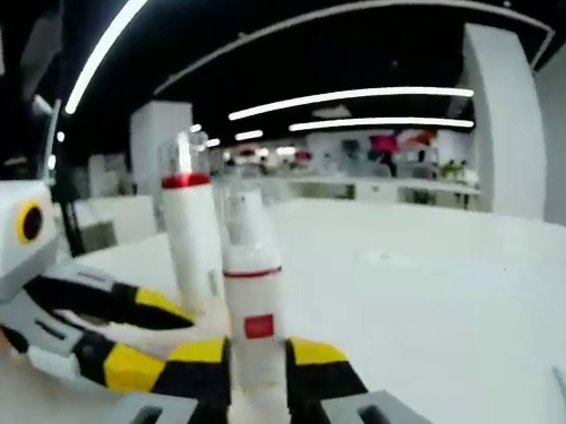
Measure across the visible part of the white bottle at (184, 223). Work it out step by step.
Physical size ≈ 4.5 cm
Edge pixels: (166, 227), (216, 219)
Size in pixels = √((216 − 166)² + (227 − 219)²) = 51 px
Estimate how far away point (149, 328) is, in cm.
16.1
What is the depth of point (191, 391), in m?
0.062
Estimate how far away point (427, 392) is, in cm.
9.6
